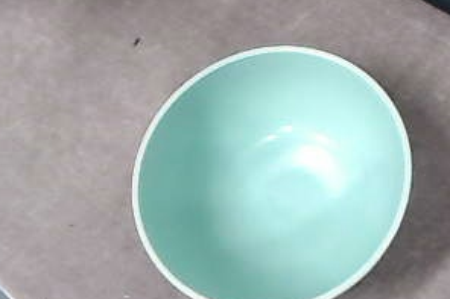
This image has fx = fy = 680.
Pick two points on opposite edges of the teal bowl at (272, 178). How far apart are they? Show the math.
Actual size ≈ 12.2 cm
Opposite edges: (133, 181), (411, 181)
Size in pixels = 411 - 133 = 278 px
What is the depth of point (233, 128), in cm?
33.9
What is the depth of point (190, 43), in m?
0.39
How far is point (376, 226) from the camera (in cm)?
30.3
